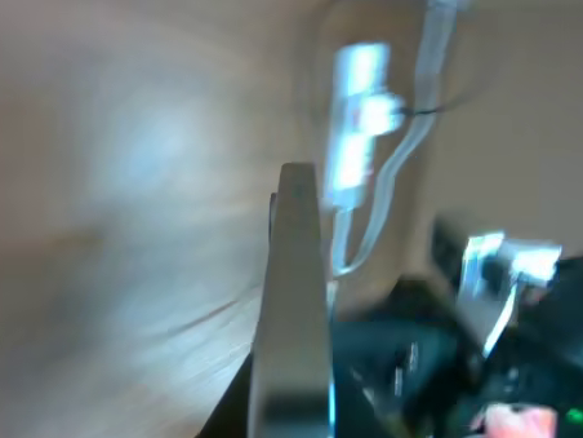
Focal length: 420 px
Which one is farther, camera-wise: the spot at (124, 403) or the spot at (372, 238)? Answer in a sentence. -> Between the spot at (124, 403) and the spot at (372, 238), the greater distance from the camera belongs to the spot at (372, 238).
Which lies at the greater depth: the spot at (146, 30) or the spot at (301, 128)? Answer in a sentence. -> Of the spot at (146, 30) and the spot at (301, 128), the one with the larger depth is the spot at (301, 128).
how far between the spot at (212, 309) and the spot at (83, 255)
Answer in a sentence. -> The direct distance between the spot at (212, 309) and the spot at (83, 255) works out to 15.3 cm.
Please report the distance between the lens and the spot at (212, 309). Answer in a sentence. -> The spot at (212, 309) sits 39.8 cm from the camera.
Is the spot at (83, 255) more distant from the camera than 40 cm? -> No.
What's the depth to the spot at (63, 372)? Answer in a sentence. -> The depth of the spot at (63, 372) is 28.0 cm.
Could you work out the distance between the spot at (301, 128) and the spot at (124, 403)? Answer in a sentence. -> The real-world distance between the spot at (301, 128) and the spot at (124, 403) is approximately 30.8 cm.
